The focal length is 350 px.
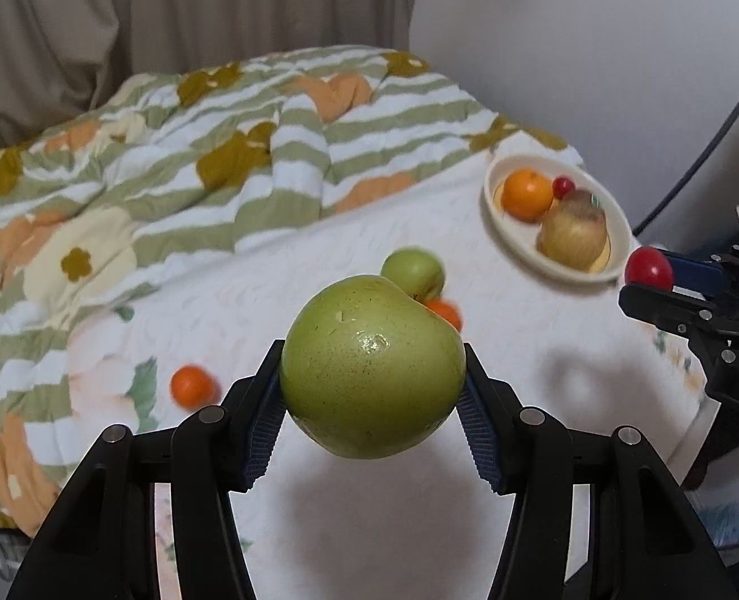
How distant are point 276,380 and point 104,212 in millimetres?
648

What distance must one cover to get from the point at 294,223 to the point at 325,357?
457 millimetres

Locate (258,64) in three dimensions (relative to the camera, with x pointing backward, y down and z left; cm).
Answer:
(-86.4, -72.8, 35.5)

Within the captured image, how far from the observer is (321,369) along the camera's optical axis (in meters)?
0.079

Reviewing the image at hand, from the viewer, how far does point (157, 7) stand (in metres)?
0.656

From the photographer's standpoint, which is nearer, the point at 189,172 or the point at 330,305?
the point at 330,305

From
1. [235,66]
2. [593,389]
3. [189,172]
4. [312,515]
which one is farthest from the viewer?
[235,66]

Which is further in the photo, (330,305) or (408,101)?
(408,101)

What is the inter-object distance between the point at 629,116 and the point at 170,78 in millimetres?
1340

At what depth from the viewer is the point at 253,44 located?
0.986 metres

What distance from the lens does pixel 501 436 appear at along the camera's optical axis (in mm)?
72

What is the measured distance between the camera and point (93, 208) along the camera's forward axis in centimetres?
56.7

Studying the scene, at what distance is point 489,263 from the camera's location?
0.330 meters

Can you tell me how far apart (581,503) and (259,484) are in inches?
9.98

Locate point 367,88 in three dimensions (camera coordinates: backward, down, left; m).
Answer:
(-0.805, -0.564, 0.006)

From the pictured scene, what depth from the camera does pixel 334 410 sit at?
0.079m

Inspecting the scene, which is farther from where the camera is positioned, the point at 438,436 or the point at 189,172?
the point at 189,172

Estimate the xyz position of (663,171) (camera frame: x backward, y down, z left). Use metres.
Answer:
(-0.571, -0.286, -0.717)

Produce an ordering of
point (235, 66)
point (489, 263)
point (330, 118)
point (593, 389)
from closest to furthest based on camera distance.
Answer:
point (593, 389) < point (489, 263) < point (330, 118) < point (235, 66)

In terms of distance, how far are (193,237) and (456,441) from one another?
51.7 cm

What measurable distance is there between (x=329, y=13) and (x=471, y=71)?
0.625 m

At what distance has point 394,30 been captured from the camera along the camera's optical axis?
1082 millimetres

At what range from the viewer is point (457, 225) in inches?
13.93
